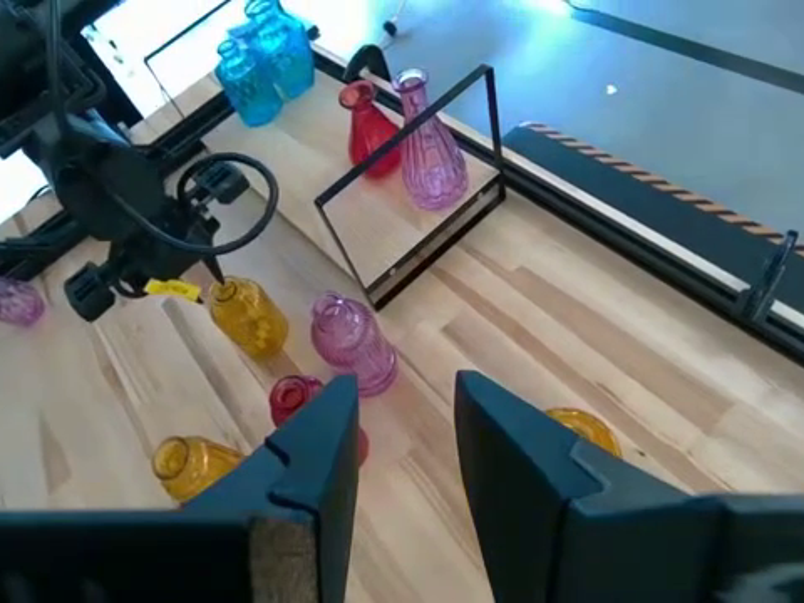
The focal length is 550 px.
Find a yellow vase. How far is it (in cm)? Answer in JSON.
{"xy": [250, 319], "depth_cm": 55.5}
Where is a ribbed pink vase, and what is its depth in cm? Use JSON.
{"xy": [354, 349], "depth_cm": 48.3}
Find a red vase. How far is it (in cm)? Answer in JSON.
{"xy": [369, 124], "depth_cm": 58.8}
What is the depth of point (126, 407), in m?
0.629
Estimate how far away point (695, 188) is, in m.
1.540
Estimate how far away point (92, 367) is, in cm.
67.9
